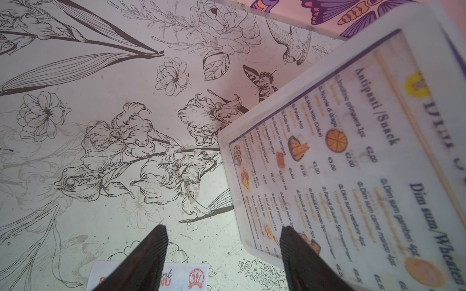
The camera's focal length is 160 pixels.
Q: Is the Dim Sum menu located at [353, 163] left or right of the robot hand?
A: Horizontally, the Dim Sum menu located at [353, 163] is offset from the gripper to the right.
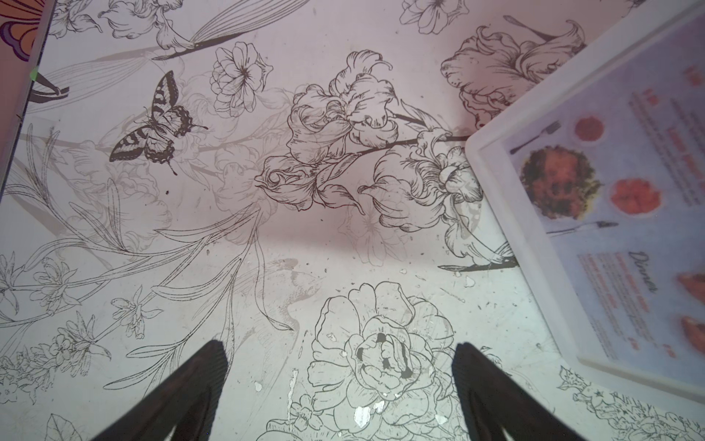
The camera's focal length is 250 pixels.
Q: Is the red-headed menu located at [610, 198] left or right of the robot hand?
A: Horizontally, the red-headed menu located at [610, 198] is offset from the gripper to the right.
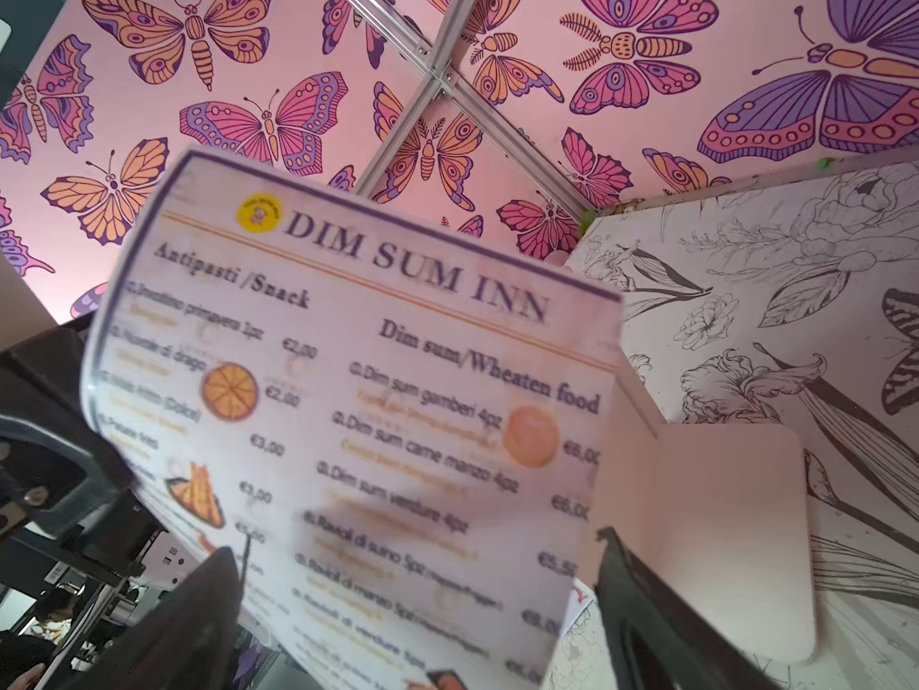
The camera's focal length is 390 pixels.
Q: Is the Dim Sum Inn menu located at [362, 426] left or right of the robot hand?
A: Horizontally, the Dim Sum Inn menu located at [362, 426] is offset from the gripper to the left.
